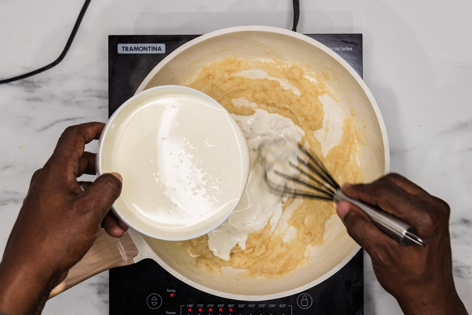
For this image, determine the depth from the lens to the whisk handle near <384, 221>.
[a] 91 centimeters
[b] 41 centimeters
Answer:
b
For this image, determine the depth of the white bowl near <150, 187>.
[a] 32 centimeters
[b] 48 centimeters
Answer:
b
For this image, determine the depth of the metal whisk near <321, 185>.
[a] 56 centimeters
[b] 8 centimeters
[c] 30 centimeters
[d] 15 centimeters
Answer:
a
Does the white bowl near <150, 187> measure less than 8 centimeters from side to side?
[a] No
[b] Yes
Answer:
a
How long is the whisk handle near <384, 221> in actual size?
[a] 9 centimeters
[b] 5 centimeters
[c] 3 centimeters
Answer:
a
